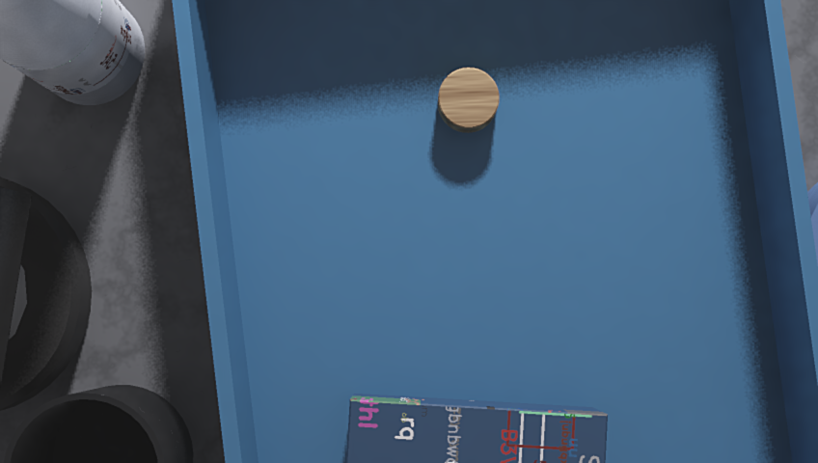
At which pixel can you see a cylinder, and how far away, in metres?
(468, 99), 0.788 metres

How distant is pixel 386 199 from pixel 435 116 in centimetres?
5.2

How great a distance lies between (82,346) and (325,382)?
0.436ft

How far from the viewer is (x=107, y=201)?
809mm

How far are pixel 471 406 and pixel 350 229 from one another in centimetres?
12.7

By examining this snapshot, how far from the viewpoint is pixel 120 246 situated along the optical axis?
2.648 feet

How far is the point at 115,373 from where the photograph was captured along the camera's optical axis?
0.803 m

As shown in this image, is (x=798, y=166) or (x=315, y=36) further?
(x=315, y=36)

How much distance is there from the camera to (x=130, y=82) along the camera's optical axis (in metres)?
0.806

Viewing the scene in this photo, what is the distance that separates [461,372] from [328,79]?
17.4 centimetres

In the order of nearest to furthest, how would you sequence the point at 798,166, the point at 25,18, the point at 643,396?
the point at 25,18, the point at 798,166, the point at 643,396

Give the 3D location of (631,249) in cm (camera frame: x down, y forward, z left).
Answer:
(1.0, 80.4, -12.0)

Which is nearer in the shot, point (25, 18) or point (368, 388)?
point (25, 18)

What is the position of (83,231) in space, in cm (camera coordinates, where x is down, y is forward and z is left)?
(0.0, 80.8, 17.7)

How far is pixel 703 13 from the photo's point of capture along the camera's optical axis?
0.812m

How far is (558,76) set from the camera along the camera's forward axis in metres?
0.810

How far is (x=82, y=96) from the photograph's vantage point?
2.564ft

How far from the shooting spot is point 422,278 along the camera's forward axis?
2.635ft
